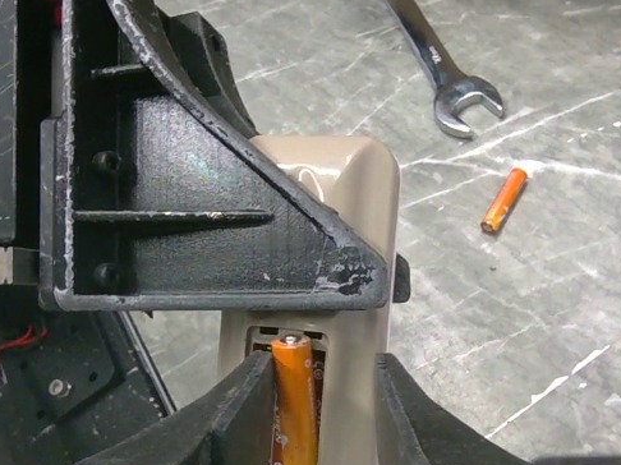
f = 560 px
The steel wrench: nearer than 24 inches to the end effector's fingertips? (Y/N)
Y
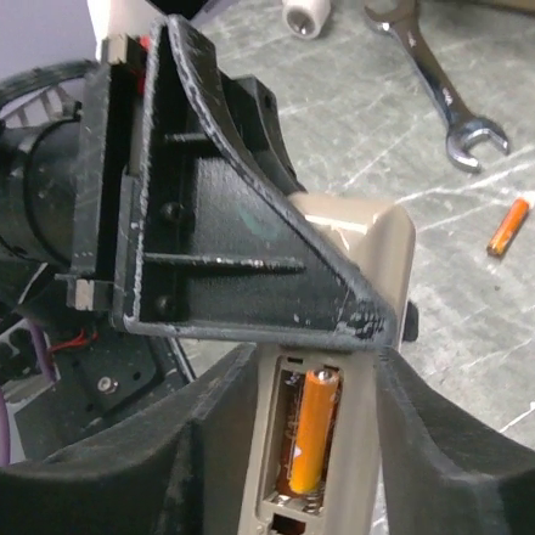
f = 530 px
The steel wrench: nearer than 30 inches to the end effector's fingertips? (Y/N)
Y
